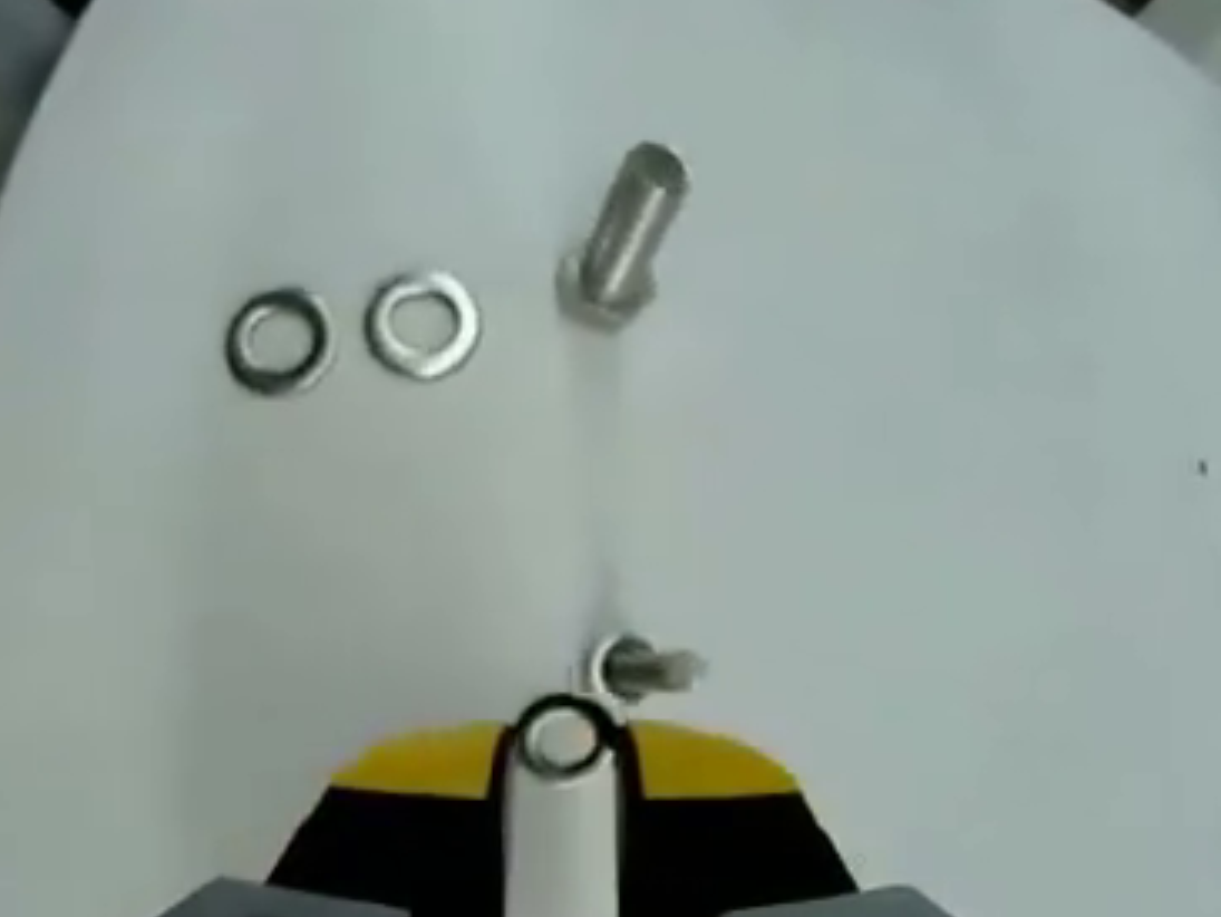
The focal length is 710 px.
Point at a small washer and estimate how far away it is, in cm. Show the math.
Position in the image: (433, 282)
Edge pixels: (366, 326), (480, 326)
Span in the image = 480 − 366 = 114 px
True span ≈ 3.6 cm
Distance from the camera = focal length × true span / span in the image = 710 × 3.6 / 114 = 22.4 cm
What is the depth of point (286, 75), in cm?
24.5
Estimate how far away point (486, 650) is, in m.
0.189
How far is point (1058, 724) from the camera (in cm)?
20.8
